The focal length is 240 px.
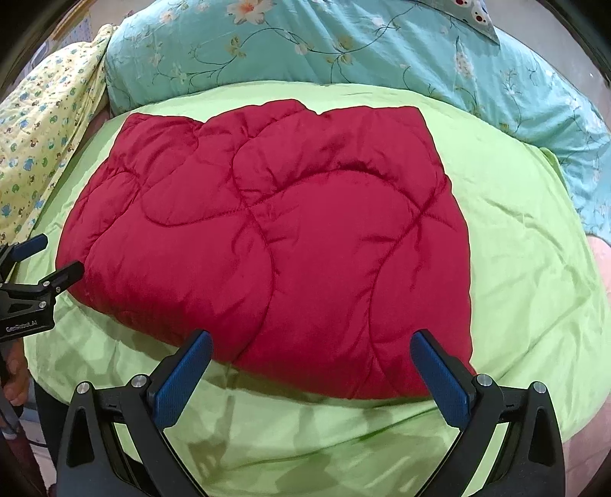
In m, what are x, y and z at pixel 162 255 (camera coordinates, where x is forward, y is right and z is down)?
(0.143, -0.103, -0.005)

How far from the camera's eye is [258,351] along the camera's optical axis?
0.131m

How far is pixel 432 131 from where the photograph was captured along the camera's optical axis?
365 millimetres

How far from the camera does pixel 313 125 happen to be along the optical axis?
0.643ft

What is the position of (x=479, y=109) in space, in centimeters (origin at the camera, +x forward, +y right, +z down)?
(40.1, 45.8, -40.8)

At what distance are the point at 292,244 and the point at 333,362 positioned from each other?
7.5 centimetres

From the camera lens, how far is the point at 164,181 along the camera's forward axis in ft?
0.613

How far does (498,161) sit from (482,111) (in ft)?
0.733

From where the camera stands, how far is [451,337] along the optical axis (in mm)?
122

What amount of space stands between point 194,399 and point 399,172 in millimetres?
276

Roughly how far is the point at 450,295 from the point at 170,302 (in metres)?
0.183

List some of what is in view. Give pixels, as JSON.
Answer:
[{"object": "teal floral-print duvet", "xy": [343, 50]}]

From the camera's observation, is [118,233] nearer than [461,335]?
No

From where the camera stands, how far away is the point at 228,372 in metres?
0.189

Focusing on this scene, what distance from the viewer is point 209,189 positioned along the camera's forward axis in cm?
17.1

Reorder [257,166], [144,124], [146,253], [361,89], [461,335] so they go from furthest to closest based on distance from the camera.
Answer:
1. [361,89]
2. [144,124]
3. [257,166]
4. [146,253]
5. [461,335]

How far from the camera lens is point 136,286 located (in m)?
0.135

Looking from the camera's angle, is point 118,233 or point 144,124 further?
point 144,124
